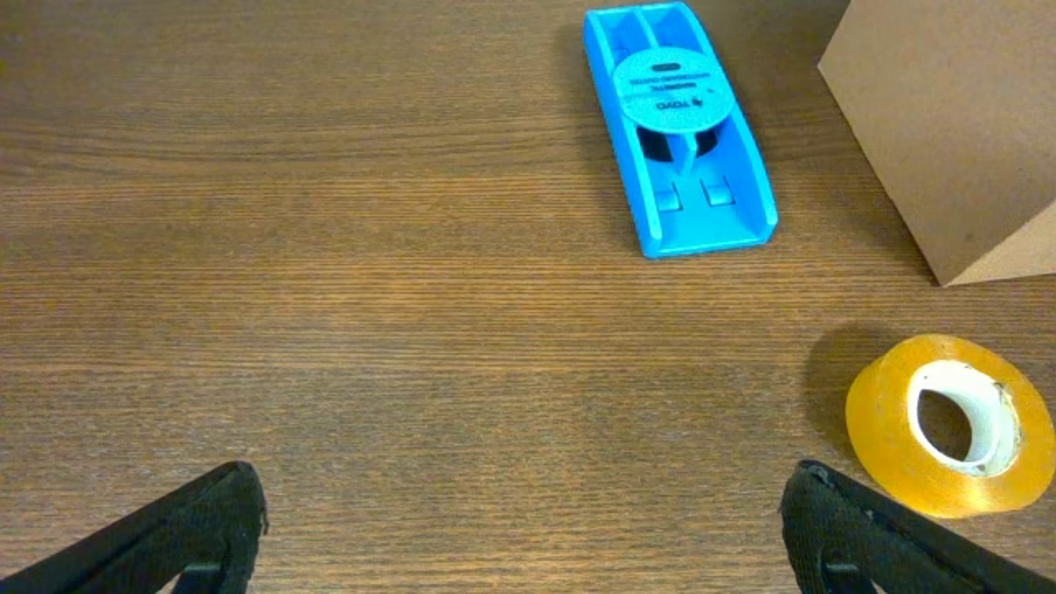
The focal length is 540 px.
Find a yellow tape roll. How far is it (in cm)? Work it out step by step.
Location: (995, 480)
Endpoints: (951, 337), (951, 517)
Size in the image = 517 − 337 = 180 px
True size ≈ 5.8 cm
Depth = focal length × true size / size in the image = 540 × 5.8 / 180 = 17.4 cm
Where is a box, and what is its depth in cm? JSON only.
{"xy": [936, 66], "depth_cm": 19.6}
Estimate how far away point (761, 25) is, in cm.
29.3
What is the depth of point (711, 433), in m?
0.188
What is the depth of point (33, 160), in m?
0.263
